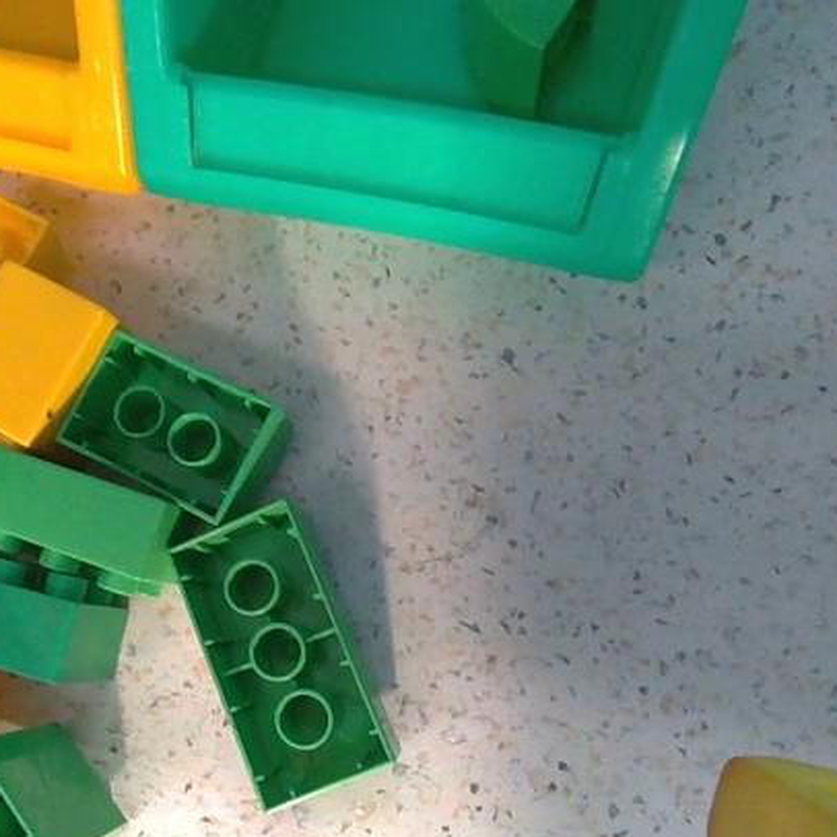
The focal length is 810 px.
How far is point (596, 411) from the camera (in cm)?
19.9
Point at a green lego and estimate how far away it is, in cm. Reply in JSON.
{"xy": [291, 679], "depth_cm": 18.2}
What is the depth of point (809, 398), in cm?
19.0
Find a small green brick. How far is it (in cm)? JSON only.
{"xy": [85, 524], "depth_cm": 18.6}
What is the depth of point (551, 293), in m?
0.205
